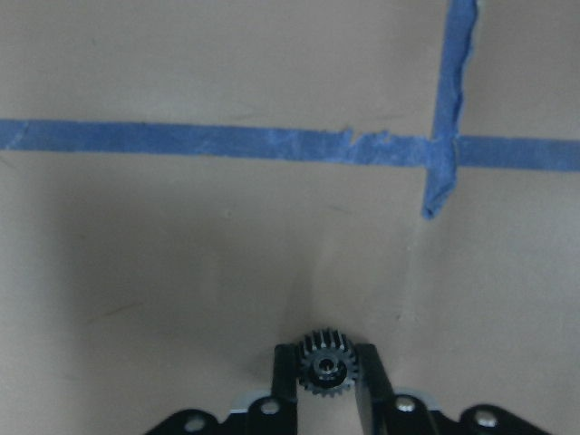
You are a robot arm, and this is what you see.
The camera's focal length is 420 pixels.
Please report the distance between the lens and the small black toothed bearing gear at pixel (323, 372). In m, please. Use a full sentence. The range from the camera to the small black toothed bearing gear at pixel (323, 372) is 0.134 metres.
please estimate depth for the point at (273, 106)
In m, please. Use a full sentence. From the viewpoint of this photo, the point at (273, 106) is 0.134 metres away.
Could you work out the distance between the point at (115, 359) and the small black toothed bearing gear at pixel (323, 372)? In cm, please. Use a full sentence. distance from the point at (115, 359) to the small black toothed bearing gear at pixel (323, 372) is roughly 8.1 centimetres
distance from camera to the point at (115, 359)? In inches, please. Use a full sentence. The distance between the lens and the point at (115, 359) is 6.3 inches.
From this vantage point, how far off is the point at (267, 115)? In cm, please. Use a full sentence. The point at (267, 115) lies at roughly 13.5 centimetres from the camera.
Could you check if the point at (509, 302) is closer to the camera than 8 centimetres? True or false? false
